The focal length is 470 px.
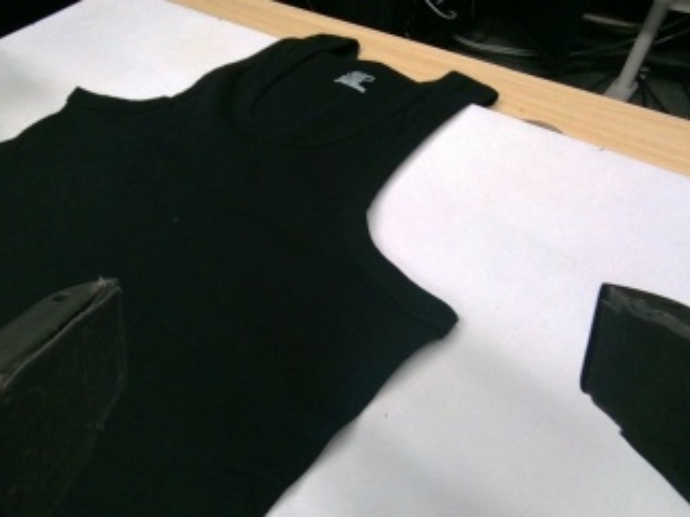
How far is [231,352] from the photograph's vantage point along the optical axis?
0.794 ft

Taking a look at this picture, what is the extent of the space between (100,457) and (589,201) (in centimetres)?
31.0

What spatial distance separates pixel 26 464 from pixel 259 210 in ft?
0.841

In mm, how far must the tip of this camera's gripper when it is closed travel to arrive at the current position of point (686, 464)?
69

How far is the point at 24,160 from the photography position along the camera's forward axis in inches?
14.07

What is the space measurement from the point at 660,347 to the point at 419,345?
0.542 ft

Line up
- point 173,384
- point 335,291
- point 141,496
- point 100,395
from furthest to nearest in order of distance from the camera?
point 335,291 > point 173,384 > point 141,496 > point 100,395

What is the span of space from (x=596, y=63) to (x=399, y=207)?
1605mm

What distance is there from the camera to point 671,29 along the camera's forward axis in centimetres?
146.5

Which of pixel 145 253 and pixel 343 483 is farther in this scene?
pixel 145 253

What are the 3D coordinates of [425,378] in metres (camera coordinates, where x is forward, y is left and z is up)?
(0.234, -0.039, -0.059)

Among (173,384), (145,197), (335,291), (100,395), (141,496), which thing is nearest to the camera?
(100,395)

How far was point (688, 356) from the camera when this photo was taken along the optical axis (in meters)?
0.075

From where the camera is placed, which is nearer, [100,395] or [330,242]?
[100,395]

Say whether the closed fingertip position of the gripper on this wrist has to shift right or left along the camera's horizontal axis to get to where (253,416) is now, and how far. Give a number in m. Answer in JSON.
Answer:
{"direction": "left", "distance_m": 0.043}

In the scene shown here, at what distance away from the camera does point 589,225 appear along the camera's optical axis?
0.957ft

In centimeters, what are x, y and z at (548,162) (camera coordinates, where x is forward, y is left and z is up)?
(32.8, -13.7, 6.5)

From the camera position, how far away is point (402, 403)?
226 mm

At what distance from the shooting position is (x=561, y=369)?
0.768 feet

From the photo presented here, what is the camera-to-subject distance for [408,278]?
0.265 meters

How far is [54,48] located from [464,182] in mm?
467

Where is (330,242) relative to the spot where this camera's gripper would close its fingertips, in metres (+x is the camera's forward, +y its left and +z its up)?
(0.173, 0.008, 0.016)

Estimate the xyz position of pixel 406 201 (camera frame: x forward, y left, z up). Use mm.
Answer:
(311, -39, 37)

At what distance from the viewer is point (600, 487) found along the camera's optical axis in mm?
201

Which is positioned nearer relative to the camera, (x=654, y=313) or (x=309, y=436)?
(x=654, y=313)

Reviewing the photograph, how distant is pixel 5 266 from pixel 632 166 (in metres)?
0.416

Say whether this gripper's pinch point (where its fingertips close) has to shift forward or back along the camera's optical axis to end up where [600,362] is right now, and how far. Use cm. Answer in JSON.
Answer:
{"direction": "back", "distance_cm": 2.1}
